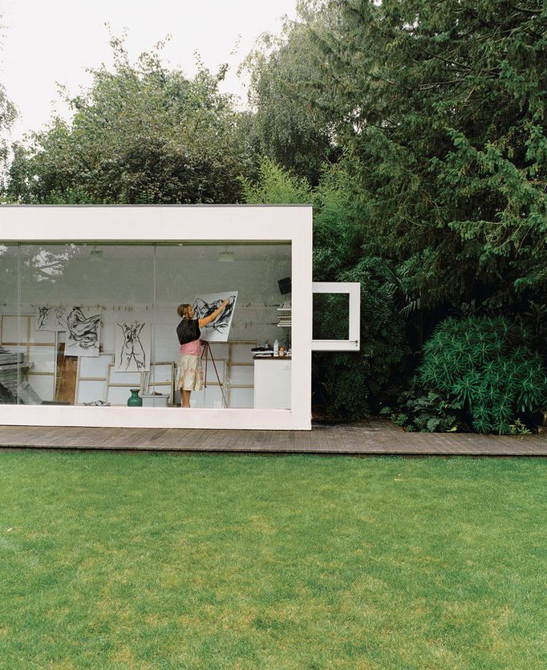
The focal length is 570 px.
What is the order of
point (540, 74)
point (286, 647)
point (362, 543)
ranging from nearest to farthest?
point (286, 647), point (362, 543), point (540, 74)

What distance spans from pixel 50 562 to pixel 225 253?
603 centimetres

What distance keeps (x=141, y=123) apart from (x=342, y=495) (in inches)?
698

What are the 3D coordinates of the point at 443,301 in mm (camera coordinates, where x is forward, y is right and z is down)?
(10134, 3048, -605)

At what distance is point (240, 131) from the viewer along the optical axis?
21.4 m

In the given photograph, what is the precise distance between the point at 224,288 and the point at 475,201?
13.4 feet

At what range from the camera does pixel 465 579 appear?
3505 mm

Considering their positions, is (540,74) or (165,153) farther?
(165,153)

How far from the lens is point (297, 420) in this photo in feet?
28.0

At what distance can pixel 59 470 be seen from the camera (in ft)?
20.0

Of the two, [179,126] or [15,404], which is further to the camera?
[179,126]

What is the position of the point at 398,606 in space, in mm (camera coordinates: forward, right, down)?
(3163, 704, 1529)

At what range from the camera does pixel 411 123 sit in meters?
9.09

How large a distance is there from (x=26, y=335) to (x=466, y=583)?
8052mm

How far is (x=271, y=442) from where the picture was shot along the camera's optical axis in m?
7.55

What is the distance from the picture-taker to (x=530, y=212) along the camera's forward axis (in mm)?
7307

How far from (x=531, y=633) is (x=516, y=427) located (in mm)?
6056

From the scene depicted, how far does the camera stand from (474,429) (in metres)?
8.58

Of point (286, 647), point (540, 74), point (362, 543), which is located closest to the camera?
point (286, 647)

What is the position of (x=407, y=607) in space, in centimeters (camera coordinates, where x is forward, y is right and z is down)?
(314, 75, 153)

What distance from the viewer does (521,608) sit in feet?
10.3

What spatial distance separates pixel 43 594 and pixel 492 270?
24.3 ft

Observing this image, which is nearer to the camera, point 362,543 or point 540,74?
point 362,543
